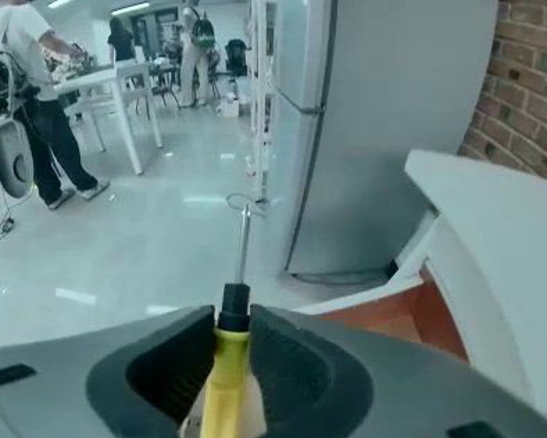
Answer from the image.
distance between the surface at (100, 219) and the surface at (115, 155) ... 96.4 centimetres.
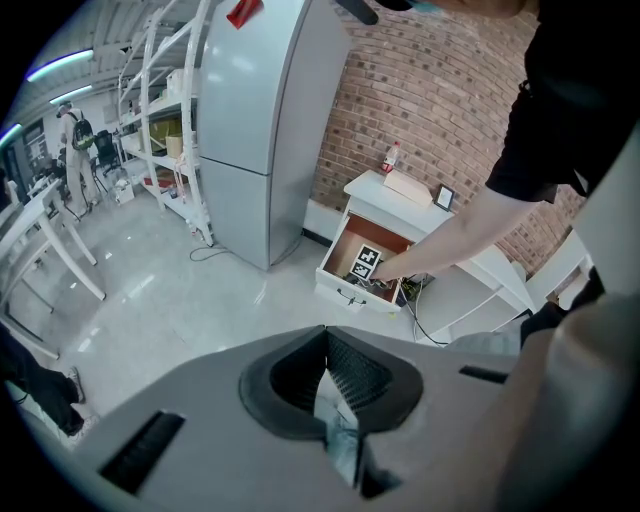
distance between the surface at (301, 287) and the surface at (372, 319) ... 56.6 centimetres.
